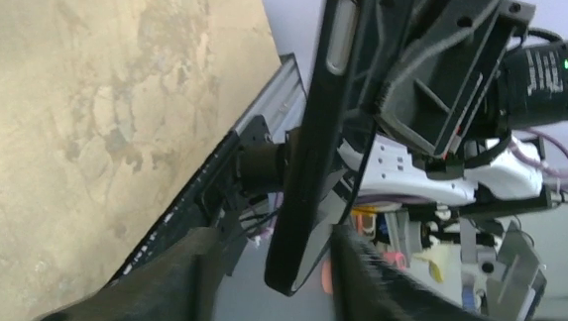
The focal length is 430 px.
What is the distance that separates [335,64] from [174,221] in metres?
0.36

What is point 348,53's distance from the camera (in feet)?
0.35

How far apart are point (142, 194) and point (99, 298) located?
0.33 metres

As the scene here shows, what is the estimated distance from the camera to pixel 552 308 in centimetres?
295.4

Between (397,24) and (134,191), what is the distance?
0.936 ft

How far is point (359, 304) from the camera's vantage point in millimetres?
93

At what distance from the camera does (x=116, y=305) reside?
79 millimetres

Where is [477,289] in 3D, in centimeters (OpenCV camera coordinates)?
(137.0, 91.6, 295.2)

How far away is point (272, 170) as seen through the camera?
512 millimetres

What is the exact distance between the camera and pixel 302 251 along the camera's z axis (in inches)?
5.46

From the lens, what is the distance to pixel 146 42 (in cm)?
42.2

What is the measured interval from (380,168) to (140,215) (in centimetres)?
27.1

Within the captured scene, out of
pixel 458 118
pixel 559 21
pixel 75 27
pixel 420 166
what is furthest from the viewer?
pixel 559 21

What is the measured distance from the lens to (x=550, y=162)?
2.353 feet

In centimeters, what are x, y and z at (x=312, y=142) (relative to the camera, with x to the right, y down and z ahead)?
(0.8, -0.5, 12.0)

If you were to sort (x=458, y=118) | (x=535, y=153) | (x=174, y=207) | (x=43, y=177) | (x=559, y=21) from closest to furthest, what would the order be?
(x=458, y=118), (x=43, y=177), (x=174, y=207), (x=535, y=153), (x=559, y=21)

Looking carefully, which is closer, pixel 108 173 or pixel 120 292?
pixel 120 292

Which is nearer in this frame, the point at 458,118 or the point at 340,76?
the point at 340,76

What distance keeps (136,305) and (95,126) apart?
0.31 meters

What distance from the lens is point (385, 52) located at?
6.84 inches

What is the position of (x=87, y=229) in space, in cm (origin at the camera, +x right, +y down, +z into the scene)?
(-15.4, 5.4, 34.0)

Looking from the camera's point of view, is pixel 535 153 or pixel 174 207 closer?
pixel 174 207

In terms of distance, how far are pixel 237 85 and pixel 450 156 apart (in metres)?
0.33
